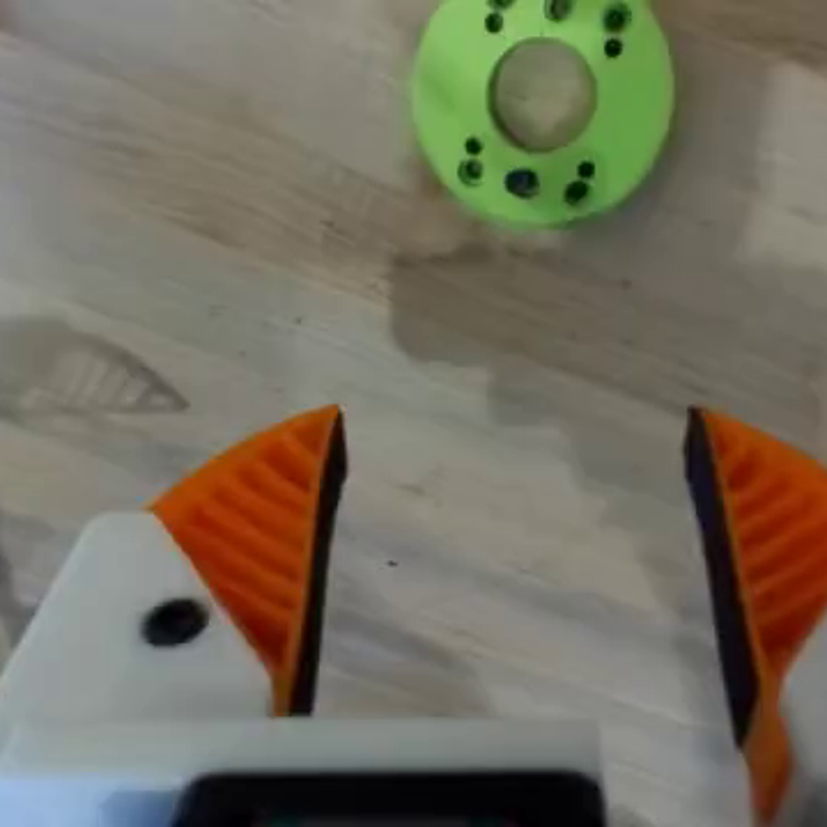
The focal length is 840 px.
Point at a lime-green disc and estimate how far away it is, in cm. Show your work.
Location: (527, 187)
Endpoints: (414, 113), (669, 113)
Apparent size = 669 - 414 = 255 px
True size ≈ 8.6 cm
Depth = focal length · true size / apparent size = 840 · 8.6 / 255 = 28.3 cm
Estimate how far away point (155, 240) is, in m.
0.326
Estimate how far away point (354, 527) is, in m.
0.373
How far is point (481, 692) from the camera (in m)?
0.406
